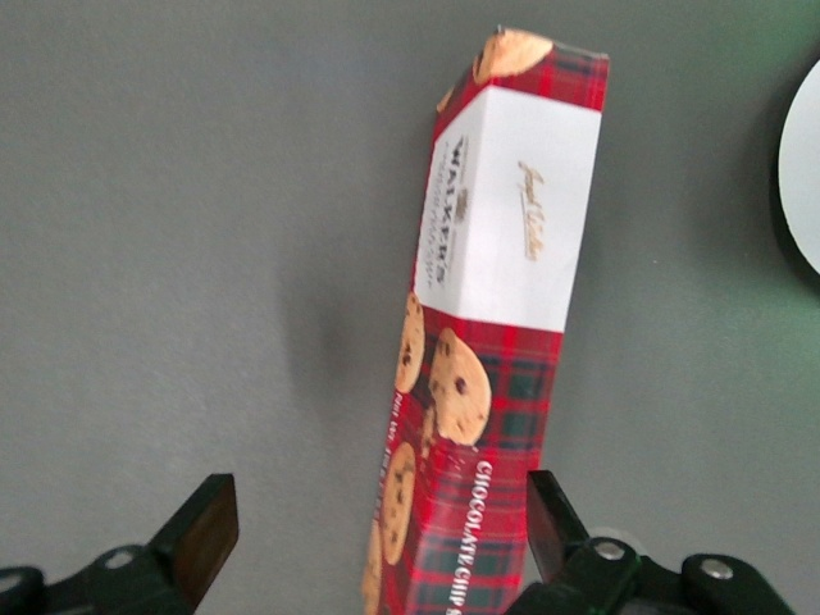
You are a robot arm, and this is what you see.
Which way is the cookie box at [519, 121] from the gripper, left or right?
Right.
